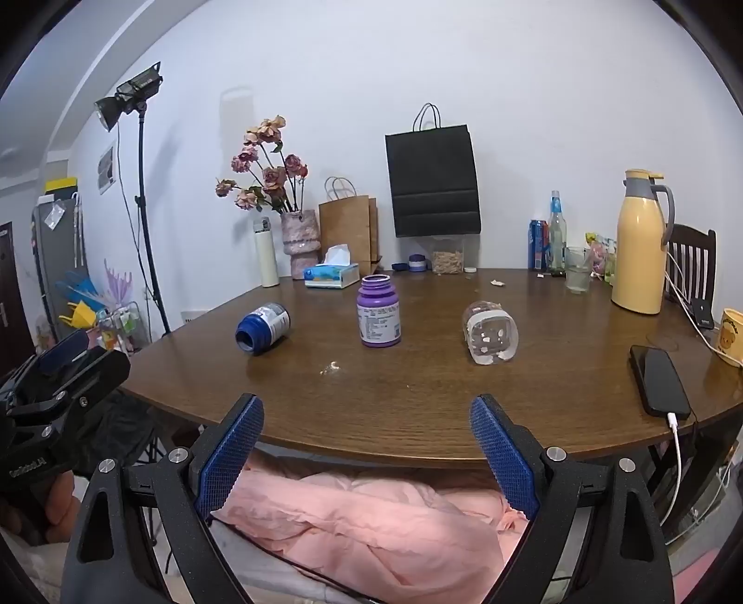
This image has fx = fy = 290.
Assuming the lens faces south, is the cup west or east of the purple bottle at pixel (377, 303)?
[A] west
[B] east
[A] west
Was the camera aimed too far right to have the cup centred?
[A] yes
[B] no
[B] no
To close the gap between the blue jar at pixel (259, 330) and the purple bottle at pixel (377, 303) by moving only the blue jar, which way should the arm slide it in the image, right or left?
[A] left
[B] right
[B] right
